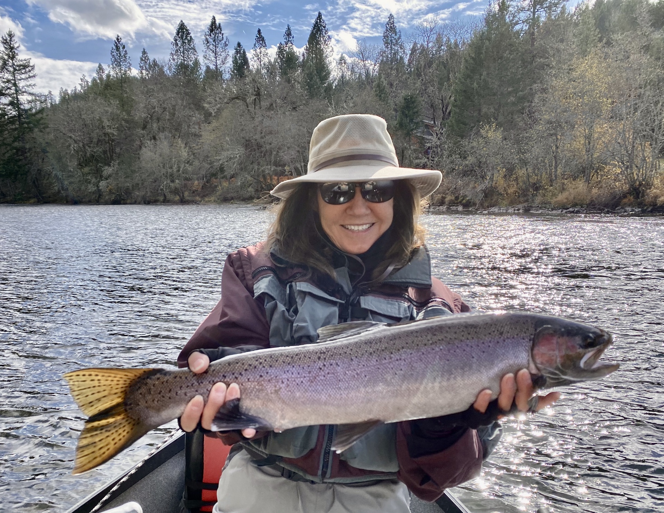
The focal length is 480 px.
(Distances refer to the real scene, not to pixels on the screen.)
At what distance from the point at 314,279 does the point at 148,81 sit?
61471 mm

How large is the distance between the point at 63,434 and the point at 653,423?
5872 mm

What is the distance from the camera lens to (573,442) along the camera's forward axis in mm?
4523

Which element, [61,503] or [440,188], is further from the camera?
[440,188]

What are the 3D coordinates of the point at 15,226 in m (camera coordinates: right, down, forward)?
(-15.60, -1.48, 23.52)

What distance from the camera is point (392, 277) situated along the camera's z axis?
8.08ft

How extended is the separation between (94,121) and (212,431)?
51291 mm

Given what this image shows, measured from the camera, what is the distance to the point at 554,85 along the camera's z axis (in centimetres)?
2692

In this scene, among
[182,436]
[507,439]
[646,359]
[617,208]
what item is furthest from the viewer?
[617,208]

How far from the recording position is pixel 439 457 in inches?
78.7

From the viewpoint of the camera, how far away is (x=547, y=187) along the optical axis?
89.7ft

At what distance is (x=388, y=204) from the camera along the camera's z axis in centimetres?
271

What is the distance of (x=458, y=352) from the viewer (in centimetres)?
200

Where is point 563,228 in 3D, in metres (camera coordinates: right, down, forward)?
(8.77, -1.07, 18.08)

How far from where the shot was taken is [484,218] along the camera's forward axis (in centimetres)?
2308

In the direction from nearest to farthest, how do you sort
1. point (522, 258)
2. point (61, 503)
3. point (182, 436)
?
point (182, 436) → point (61, 503) → point (522, 258)

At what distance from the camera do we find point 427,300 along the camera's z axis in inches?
99.0

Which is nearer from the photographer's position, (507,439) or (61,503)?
(61,503)

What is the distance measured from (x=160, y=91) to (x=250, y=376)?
57601 mm

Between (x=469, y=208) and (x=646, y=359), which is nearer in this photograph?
(x=646, y=359)

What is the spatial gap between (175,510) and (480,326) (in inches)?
90.4

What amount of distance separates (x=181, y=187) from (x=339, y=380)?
147ft

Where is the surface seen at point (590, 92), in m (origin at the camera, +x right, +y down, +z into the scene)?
(13.53, -8.59, 25.03)
